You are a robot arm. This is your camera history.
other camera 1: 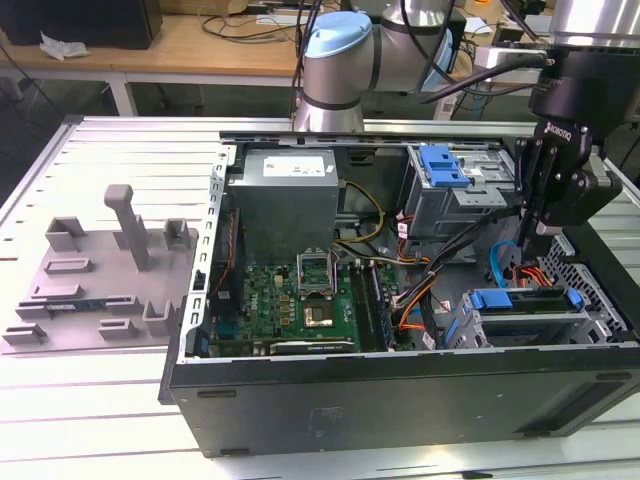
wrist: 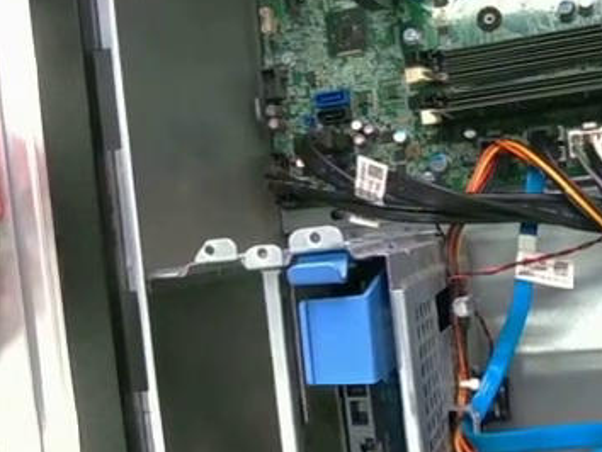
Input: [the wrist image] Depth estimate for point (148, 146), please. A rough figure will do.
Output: 9 inches
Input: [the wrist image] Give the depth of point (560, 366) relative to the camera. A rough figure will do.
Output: 13 inches
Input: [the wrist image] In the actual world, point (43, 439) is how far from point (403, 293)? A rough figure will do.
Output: 14 inches
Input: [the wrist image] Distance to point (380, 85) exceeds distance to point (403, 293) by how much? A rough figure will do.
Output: 5 inches
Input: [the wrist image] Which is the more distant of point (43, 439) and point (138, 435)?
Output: point (43, 439)
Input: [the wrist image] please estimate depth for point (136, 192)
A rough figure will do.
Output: 9 inches
